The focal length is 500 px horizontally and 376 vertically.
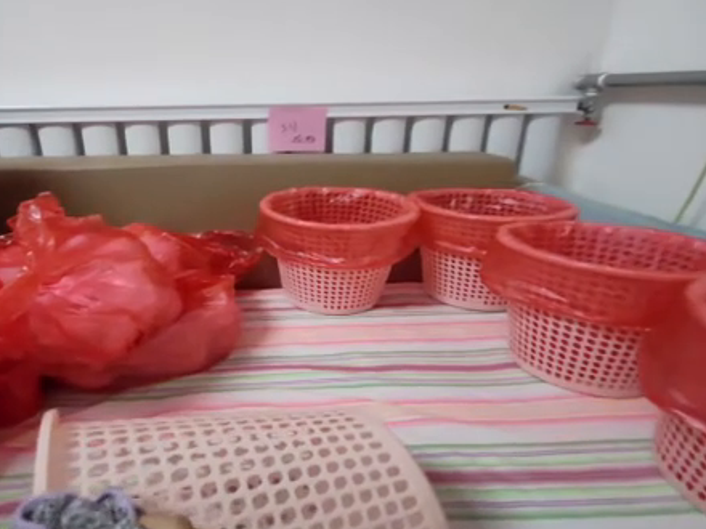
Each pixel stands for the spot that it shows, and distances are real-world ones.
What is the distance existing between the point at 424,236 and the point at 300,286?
276 millimetres

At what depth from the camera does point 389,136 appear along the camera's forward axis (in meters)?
1.285

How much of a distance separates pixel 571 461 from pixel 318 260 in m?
0.490

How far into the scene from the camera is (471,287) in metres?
1.085

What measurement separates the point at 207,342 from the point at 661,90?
1397 mm

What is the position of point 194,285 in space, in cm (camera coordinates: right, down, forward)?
(-26.1, 4.6, 80.8)

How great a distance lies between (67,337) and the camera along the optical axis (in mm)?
571

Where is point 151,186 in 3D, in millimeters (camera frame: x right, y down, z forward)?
(-508, -259, 1184)

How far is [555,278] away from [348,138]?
73.0 cm

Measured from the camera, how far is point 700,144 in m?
1.463

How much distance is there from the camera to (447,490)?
24.60 inches

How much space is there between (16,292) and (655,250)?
3.062 ft

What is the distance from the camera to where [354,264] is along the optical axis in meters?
0.890

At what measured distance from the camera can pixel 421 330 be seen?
3.352 ft

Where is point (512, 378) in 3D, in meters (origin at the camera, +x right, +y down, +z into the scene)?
(0.232, 0.223, 0.862)

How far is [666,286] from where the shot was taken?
69.9cm

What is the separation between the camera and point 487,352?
0.940 m
